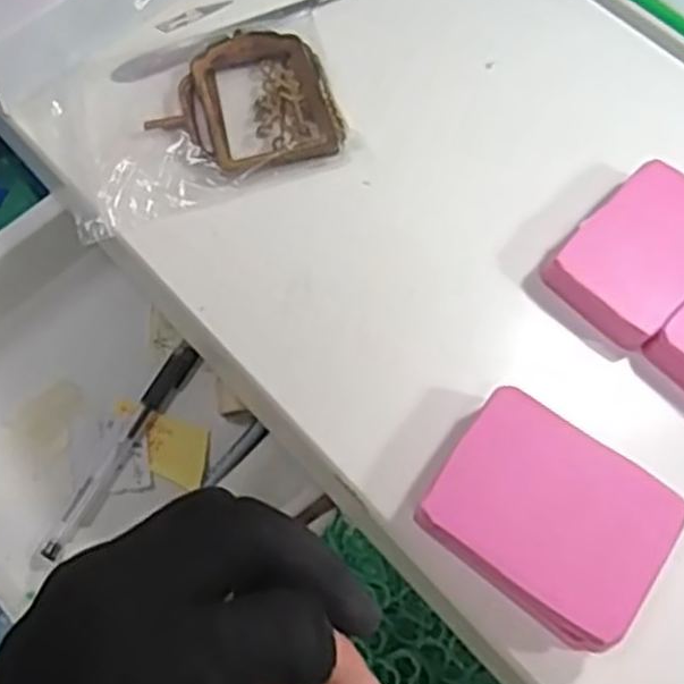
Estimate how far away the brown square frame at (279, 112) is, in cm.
37.3
